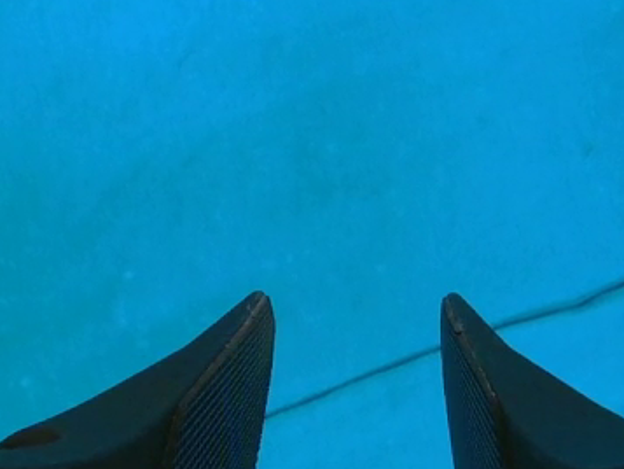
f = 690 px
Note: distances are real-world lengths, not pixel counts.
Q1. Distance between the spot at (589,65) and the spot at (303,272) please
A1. ~14.0 cm

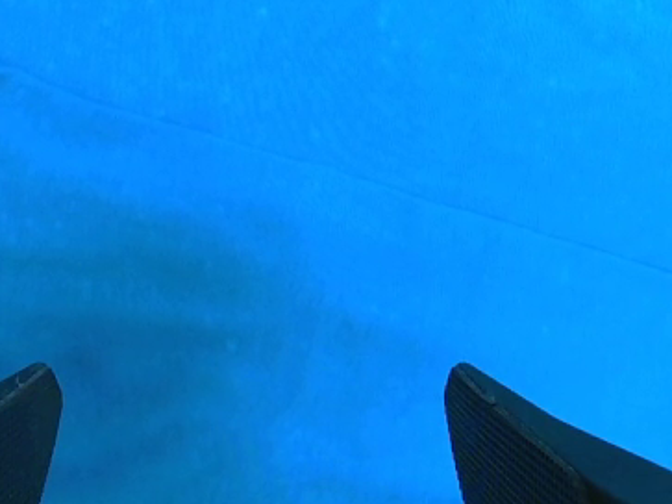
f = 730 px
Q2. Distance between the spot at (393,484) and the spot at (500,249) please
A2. ~8.0 cm

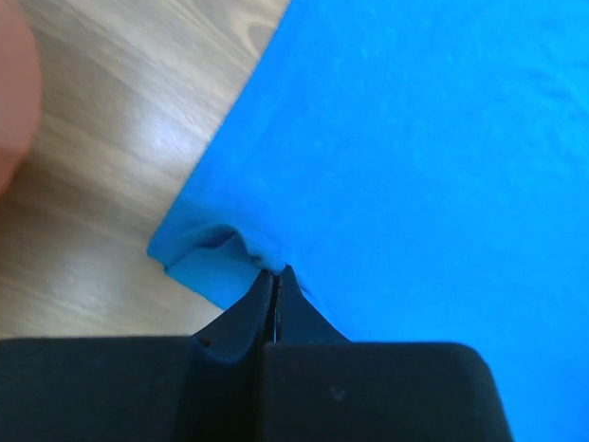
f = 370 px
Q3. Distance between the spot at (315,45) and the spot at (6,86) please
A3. ~14.8 cm

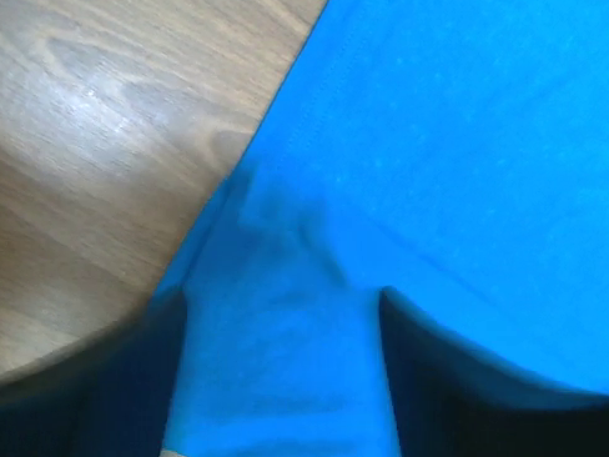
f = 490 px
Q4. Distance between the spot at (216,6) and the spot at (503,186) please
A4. ~14.4 cm

